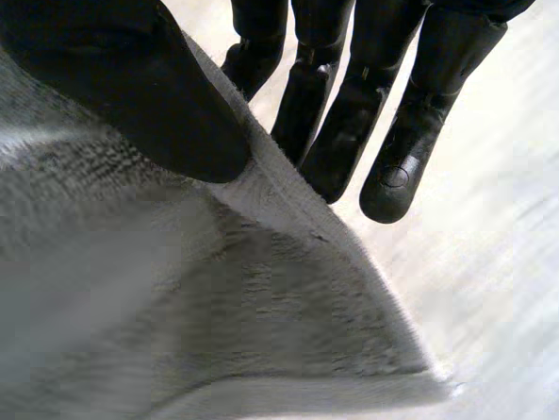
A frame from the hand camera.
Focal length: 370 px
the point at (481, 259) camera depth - 56.3 centimetres.
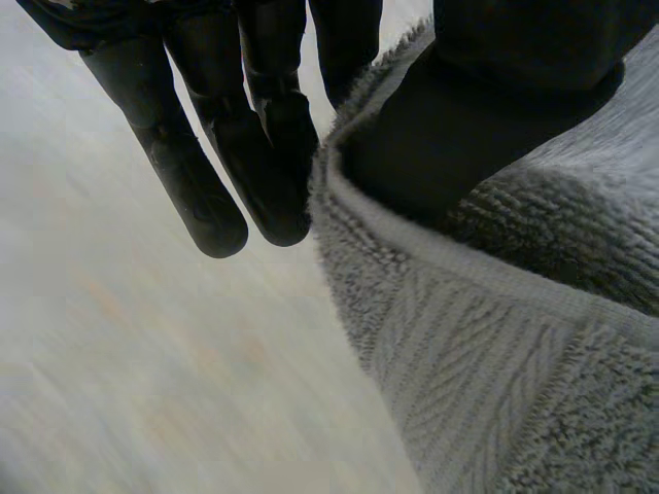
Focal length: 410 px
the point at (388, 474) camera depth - 49.9 centimetres.
